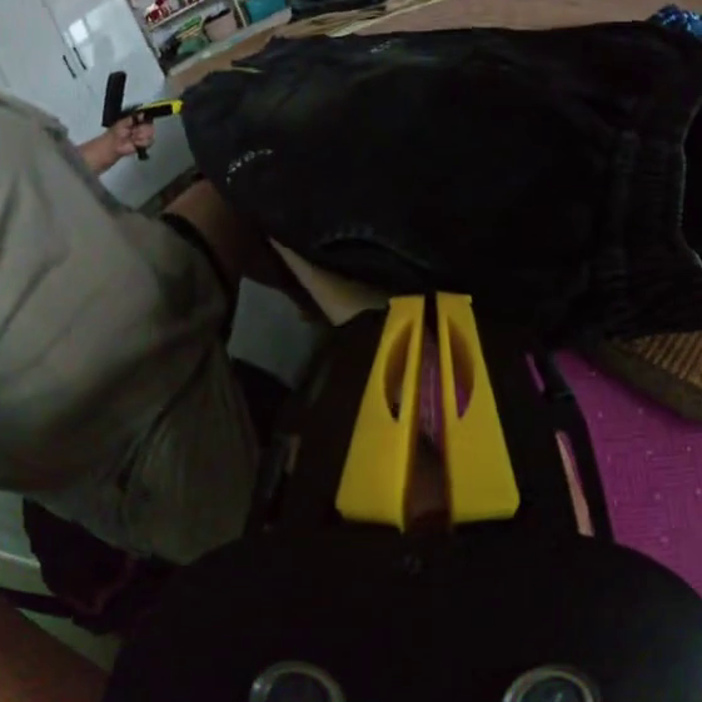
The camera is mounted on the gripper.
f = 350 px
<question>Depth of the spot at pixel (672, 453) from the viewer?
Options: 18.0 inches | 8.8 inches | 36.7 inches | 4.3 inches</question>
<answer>4.3 inches</answer>
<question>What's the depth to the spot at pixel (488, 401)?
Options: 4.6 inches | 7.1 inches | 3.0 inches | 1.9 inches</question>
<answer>3.0 inches</answer>
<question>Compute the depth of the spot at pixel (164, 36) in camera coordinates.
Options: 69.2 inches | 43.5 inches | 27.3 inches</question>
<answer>69.2 inches</answer>
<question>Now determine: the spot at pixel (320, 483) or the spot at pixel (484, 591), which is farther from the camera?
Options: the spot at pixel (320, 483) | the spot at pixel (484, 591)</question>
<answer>the spot at pixel (320, 483)</answer>
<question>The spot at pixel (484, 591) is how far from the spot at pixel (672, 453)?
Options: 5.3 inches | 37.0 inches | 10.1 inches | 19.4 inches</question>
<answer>5.3 inches</answer>
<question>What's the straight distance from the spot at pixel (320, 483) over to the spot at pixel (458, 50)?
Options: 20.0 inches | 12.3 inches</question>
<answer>20.0 inches</answer>
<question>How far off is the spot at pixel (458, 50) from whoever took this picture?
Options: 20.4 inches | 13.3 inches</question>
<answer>13.3 inches</answer>
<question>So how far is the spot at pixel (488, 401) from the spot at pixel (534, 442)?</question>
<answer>0.6 inches</answer>
